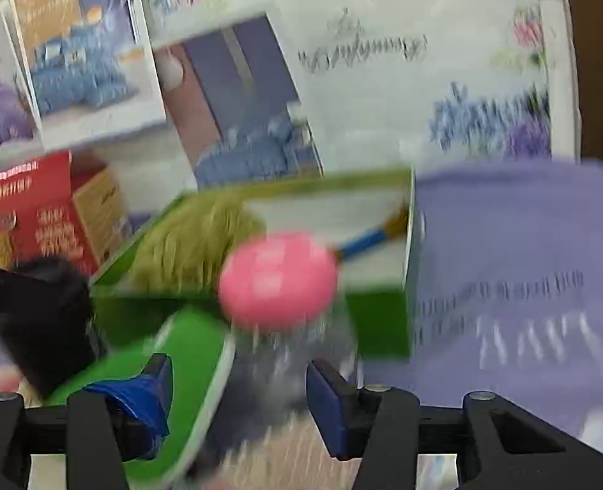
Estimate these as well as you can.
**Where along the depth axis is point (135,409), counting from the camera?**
9 centimeters from the camera.

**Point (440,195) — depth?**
About 55 centimeters.

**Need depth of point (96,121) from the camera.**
I'd estimate 58 centimeters.

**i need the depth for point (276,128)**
Maybe 57 centimeters.

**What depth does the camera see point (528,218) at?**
About 46 centimeters from the camera.

